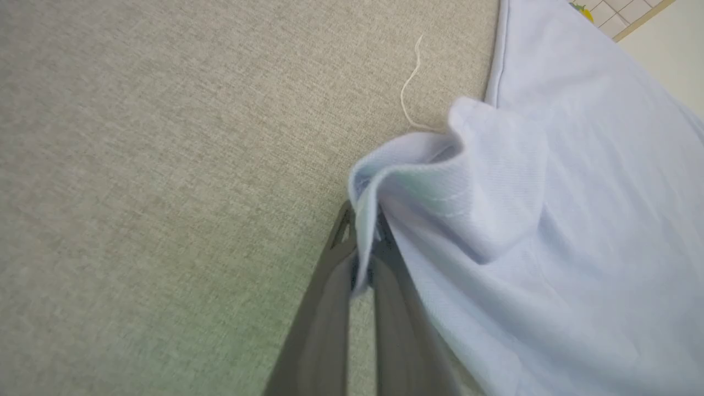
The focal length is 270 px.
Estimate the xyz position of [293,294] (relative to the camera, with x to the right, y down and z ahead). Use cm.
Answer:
(-2.4, 4.5, 11.1)

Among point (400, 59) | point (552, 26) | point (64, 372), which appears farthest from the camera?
point (552, 26)

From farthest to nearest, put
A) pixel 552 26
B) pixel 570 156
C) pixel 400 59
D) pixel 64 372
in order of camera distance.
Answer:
1. pixel 552 26
2. pixel 570 156
3. pixel 400 59
4. pixel 64 372

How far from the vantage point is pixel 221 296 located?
105mm

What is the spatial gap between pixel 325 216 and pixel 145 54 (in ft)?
0.363

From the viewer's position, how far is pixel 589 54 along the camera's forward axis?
22.8 centimetres

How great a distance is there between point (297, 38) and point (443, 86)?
0.089 meters

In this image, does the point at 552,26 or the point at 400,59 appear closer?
the point at 400,59

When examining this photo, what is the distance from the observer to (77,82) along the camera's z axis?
0.108 metres

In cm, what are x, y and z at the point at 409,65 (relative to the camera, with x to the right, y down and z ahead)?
(3.5, -7.3, 16.0)

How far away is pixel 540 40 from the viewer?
210 millimetres

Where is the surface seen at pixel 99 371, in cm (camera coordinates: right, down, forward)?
(-9.1, 6.7, 9.1)

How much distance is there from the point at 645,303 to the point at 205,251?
10.99 inches

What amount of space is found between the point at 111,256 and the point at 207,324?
44mm

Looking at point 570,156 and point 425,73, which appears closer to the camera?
point 425,73

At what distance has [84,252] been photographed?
96 millimetres

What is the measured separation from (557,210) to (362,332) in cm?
14.9

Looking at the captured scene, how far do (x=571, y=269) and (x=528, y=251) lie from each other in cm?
3.8

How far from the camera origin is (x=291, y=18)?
5.76 inches

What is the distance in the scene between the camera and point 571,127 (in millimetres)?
189

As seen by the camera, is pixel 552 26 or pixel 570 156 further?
pixel 552 26

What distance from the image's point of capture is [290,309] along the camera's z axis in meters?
0.110

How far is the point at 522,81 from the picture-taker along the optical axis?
0.612ft
